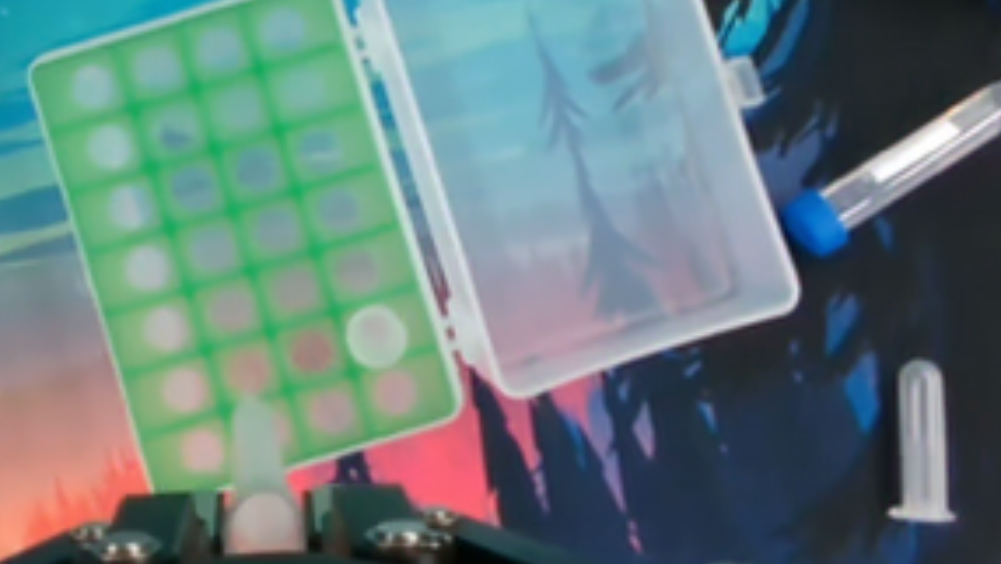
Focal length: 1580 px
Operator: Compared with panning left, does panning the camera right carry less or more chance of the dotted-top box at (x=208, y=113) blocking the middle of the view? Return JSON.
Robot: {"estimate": "less"}
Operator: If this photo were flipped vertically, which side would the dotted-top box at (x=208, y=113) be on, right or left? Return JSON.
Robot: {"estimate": "left"}
